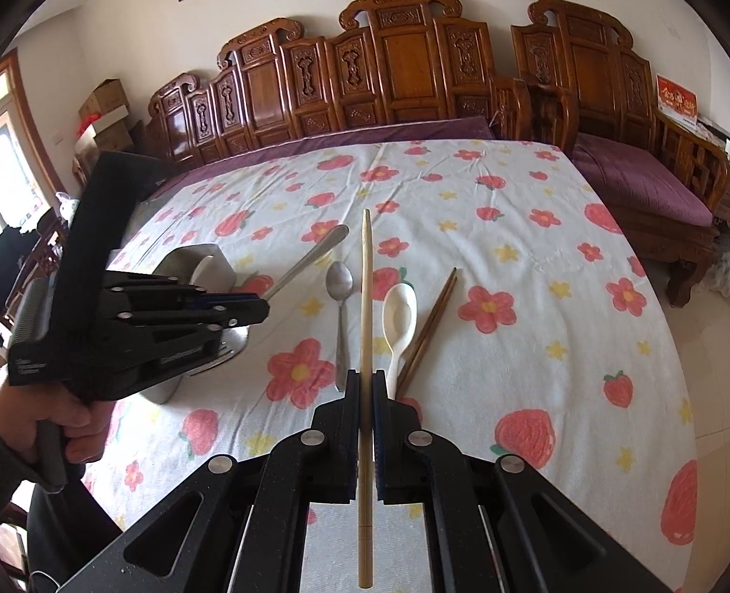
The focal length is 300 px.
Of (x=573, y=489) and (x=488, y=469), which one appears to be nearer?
(x=488, y=469)

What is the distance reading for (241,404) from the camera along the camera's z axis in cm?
24.0

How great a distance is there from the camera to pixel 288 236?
412 millimetres

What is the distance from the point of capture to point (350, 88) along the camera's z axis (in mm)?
1057

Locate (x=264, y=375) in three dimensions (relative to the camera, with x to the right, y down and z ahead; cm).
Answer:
(-9.3, 7.3, 25.7)

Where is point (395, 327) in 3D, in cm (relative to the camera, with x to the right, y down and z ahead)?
(2.8, 2.8, 26.4)

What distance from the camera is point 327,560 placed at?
0.140 meters

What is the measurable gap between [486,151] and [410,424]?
0.577 metres

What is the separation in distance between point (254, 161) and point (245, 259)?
0.975m

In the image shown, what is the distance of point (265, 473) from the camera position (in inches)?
2.44

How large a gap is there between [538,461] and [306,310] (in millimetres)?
254

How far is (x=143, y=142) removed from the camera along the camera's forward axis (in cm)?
144.6

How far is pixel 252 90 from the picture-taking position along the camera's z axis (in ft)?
3.773

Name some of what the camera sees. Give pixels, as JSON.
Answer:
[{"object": "pale chopstick", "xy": [365, 329]}]

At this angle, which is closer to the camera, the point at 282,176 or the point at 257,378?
the point at 257,378

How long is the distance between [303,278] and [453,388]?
0.209m

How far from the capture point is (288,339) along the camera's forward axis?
11.11 inches
